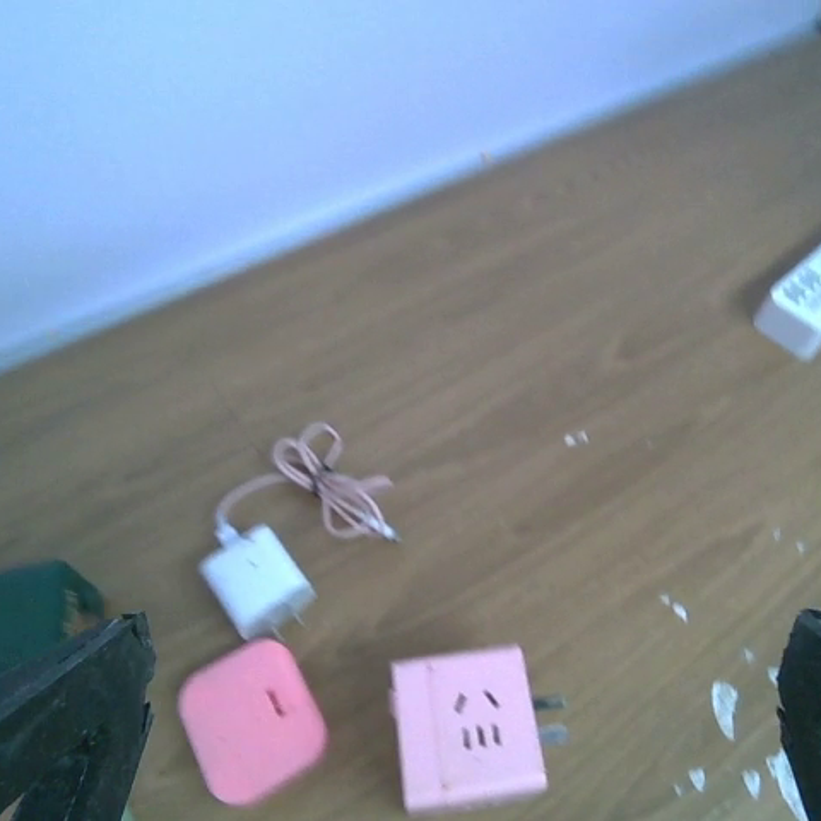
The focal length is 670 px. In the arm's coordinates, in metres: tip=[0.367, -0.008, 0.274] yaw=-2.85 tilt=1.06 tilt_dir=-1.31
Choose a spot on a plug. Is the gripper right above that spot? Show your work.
Plug: at (466, 708)
Where the gripper would land: (437, 808)
Error right in the picture ≈ 0.012 m
Error up in the picture ≈ 0.037 m
Picture right, in the arm's axes = (cos(yaw), sin(yaw)) = (cos(-2.85), sin(-2.85)) = (-0.958, -0.287)
Picture up, in the arm's axes = (-sin(yaw), cos(yaw)) = (0.287, -0.958)
Move = error right × picture right + error up × picture up = 0.012 × (-0.958, -0.287) + 0.037 × (0.287, -0.958) = (-0.001, -0.039) m
Goal = tip + move = (0.367, -0.008) + (-0.001, -0.039) = (0.366, -0.047) m
Distance to move = √((-0.001)² + (-0.039)²) = 0.039 m
Lined up (within 0.02 m)? 0.039 ≥ 0.02, so no
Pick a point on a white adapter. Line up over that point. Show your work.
White adapter: at (252, 573)
Where the gripper would land: (437, 808)
Error right in the picture ≈ -0.097 m
Error up in the picture ≈ 0.111 m
Picture right, in the arm's axes = (cos(yaw), sin(yaw)) = (cos(-2.85), sin(-2.85)) = (-0.958, -0.287)
Picture up, in the arm's axes = (-sin(yaw), cos(yaw)) = (0.287, -0.958)
Move = error right × picture right + error up × picture up = -0.097 × (-0.958, -0.287) + 0.111 × (0.287, -0.958) = (0.125, -0.078) m
Goal = tip + move = (0.367, -0.008) + (0.125, -0.078) = (0.492, -0.086) m
Distance to move = √(0.125² + (-0.078)²) = 0.147 m
Lined up already (within 0.02 m)? 0.147 ≥ 0.02, so no
